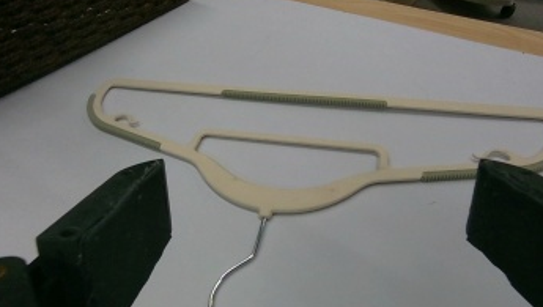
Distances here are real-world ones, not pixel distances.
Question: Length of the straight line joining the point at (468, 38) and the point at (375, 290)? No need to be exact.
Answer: About 340mm.

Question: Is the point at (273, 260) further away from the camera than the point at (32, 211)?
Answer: Nope.

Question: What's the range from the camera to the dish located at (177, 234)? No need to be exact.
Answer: Not found.

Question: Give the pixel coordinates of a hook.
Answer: (211, 295)

